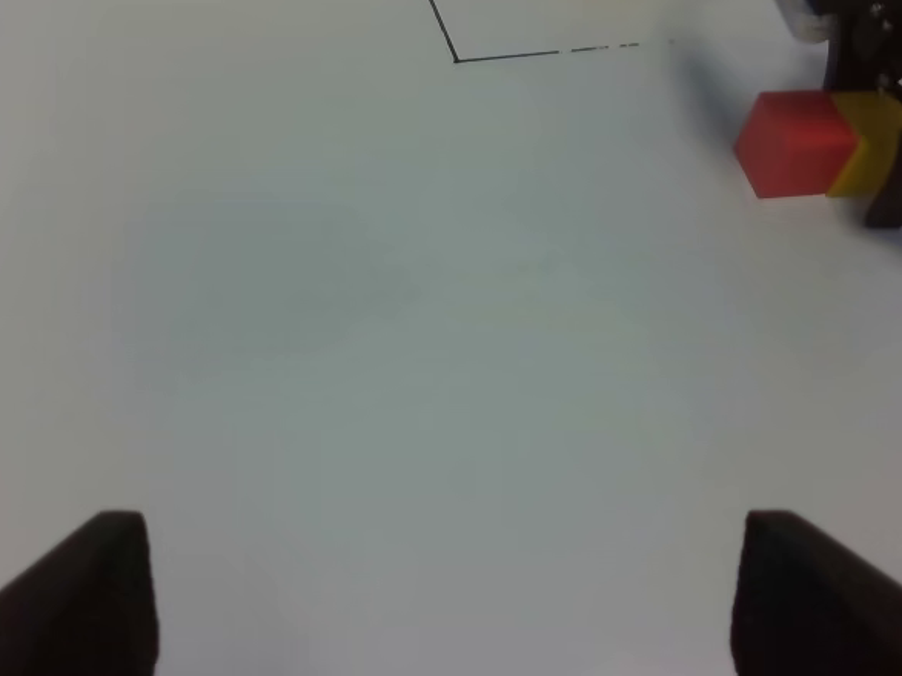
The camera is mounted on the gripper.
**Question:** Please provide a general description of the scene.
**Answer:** The photo shows a largely empty, pale surface with thin dark lines near the top. A red block and a yellow object are close together near the upper right edge, beside dark objects that are partly out of view. Two dark, blurred gripper fingers appear at the lower left and lower right corners.

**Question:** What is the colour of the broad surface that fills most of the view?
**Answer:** Pale greyish white

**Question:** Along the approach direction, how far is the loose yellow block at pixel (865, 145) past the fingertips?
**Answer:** 0.341 m

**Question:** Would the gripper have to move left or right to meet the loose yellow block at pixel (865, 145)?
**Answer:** right

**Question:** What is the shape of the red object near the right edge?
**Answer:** The red object has a blocky, roughly cube-like shape.

